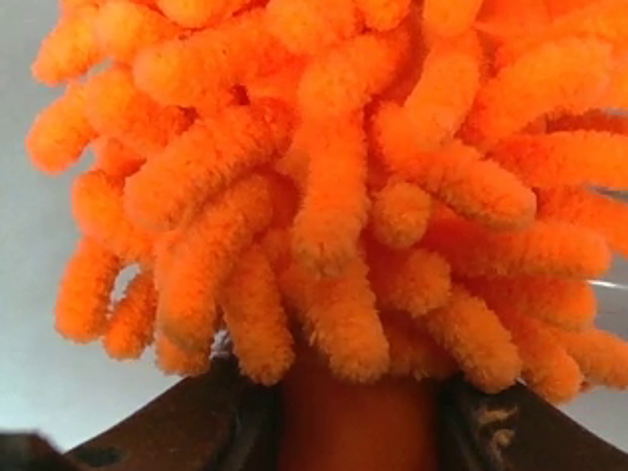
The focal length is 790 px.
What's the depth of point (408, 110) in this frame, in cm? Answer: 9 cm
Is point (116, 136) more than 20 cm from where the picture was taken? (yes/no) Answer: no
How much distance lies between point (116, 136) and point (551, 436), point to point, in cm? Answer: 6 cm
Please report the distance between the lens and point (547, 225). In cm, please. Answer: 10 cm
